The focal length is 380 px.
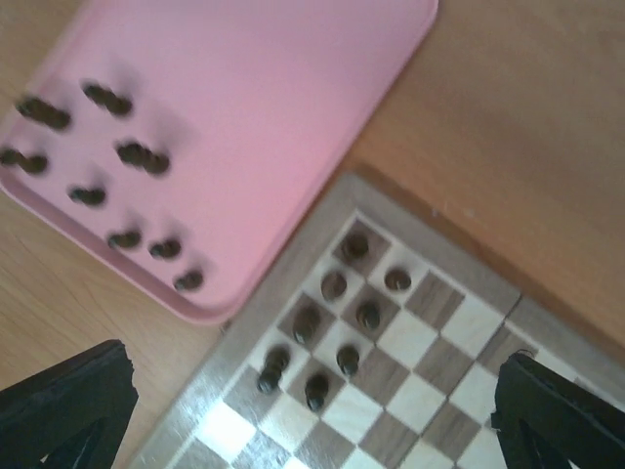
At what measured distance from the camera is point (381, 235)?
256 mm

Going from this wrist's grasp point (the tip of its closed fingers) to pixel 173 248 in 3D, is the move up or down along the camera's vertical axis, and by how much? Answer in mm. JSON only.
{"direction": "up", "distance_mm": 23}

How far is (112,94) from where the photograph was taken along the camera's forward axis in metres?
0.263

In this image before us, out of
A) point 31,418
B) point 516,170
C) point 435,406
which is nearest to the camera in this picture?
point 31,418

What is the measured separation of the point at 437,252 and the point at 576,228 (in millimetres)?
113

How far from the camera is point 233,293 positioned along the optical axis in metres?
0.280

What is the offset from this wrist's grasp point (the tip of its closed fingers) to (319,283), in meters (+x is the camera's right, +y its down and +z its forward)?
(0.004, 0.000, 0.161)

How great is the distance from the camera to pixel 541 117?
279 millimetres

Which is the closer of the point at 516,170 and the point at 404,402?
the point at 404,402

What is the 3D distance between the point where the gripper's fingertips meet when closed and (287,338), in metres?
0.165

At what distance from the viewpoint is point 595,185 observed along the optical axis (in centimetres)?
27.6

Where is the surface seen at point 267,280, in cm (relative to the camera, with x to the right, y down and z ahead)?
(-3.1, 3.2, 25.8)

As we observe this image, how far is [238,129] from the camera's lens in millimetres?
285

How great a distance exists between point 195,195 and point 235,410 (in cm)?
15.4

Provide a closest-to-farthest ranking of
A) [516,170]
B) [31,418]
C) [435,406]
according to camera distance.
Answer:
[31,418], [435,406], [516,170]

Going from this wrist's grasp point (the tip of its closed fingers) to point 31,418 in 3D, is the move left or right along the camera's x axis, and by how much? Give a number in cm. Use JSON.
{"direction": "left", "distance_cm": 4.6}

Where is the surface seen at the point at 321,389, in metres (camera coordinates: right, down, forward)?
(0.006, 0.098, 0.240)

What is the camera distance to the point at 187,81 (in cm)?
28.8

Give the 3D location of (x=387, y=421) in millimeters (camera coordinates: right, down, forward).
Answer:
(49, 124, 251)

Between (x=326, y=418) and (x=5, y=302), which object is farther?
(x=5, y=302)

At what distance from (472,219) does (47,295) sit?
0.323 meters

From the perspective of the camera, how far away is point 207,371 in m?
0.257

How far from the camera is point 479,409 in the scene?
0.248 metres

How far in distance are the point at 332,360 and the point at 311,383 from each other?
2.0 centimetres

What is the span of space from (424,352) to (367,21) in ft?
0.790

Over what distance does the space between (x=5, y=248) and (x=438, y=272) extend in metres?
0.322

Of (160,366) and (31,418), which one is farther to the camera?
(160,366)
